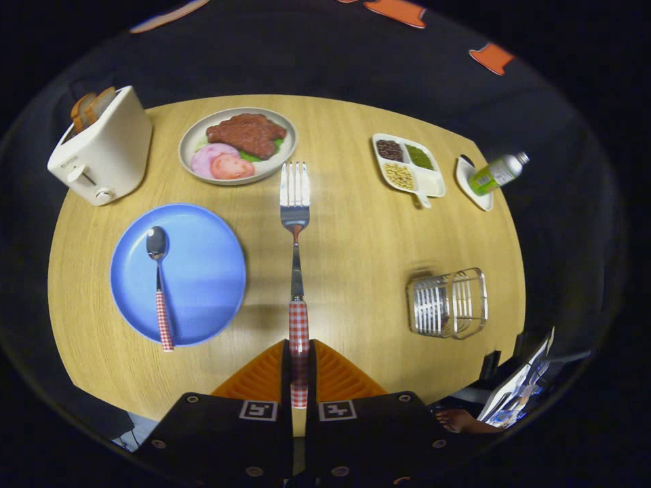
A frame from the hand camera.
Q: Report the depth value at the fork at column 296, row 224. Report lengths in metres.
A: 0.17
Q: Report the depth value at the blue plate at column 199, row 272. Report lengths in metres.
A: 0.26
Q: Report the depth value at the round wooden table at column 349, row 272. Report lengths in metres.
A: 0.31
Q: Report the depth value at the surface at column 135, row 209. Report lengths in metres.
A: 0.26
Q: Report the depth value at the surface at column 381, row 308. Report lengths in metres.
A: 0.31
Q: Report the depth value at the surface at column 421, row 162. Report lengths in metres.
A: 0.41
